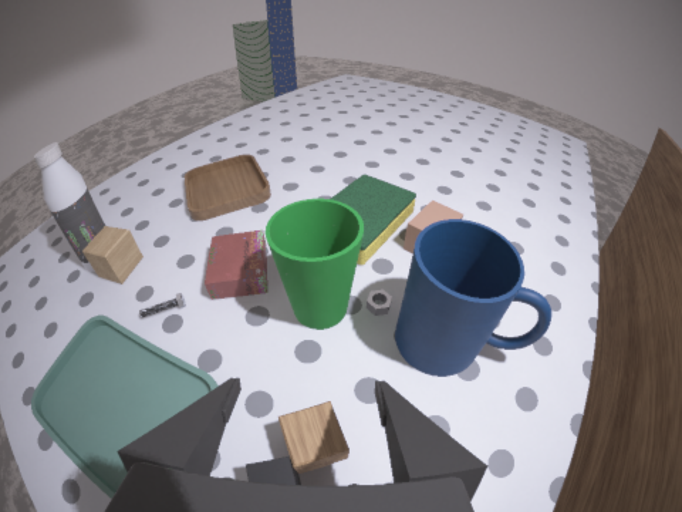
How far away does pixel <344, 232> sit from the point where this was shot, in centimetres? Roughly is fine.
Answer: around 24 centimetres
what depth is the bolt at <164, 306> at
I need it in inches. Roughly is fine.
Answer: around 10 inches
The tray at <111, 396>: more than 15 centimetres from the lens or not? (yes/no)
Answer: yes
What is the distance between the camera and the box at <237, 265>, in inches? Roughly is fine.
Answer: around 11 inches
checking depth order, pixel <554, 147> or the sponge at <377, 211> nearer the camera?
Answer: the sponge at <377, 211>
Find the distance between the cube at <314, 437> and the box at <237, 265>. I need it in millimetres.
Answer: around 167 millimetres
